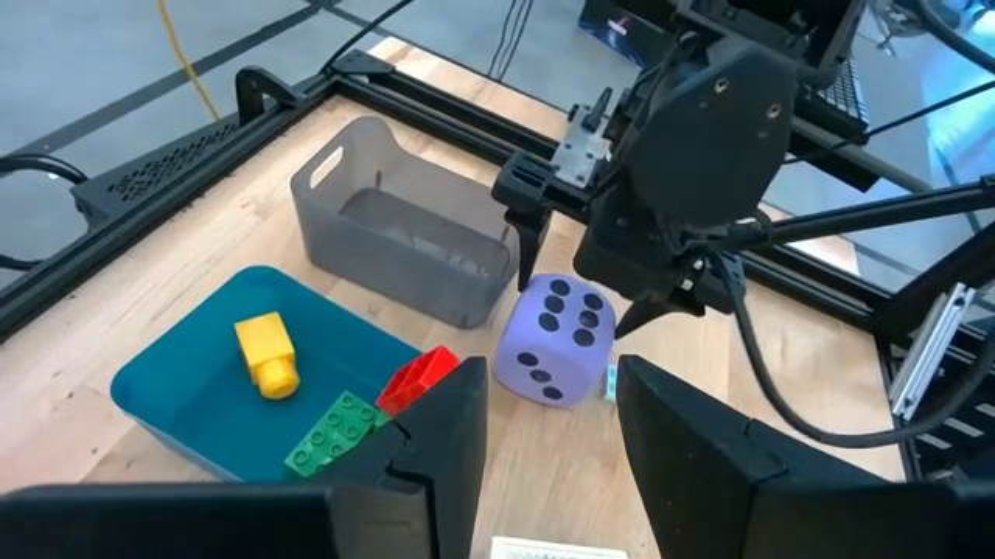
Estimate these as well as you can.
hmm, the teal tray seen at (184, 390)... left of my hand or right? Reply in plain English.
My answer: left.

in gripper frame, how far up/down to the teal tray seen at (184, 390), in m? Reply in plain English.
Move 0.128 m down.

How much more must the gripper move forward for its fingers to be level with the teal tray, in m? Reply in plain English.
That'd be 0.197 m.

